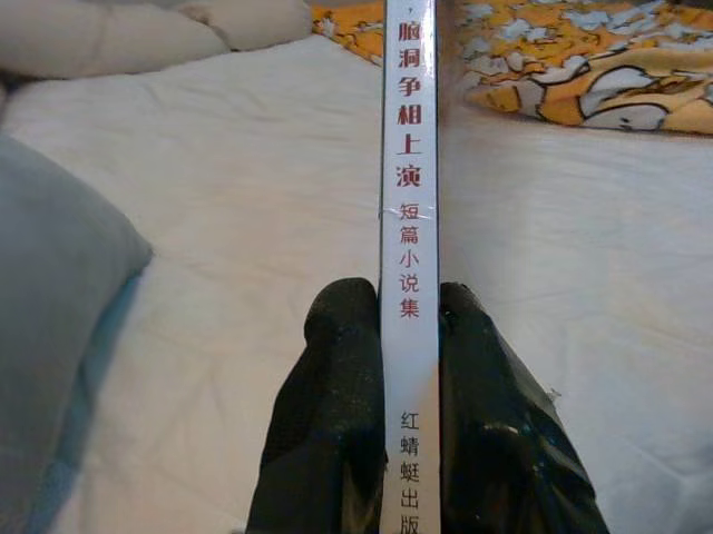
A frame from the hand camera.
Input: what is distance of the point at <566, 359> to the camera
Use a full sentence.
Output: In camera coordinates, the point at <566, 359> has a depth of 36.1 centimetres.
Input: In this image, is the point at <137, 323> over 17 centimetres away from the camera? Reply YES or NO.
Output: YES
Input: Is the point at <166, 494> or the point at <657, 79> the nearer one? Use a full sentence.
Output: When the point at <166, 494> and the point at <657, 79> are compared by distance to the camera, the closer is the point at <166, 494>.
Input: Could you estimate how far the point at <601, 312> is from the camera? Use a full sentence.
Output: The distance between the lens and the point at <601, 312> is 39.9 centimetres.
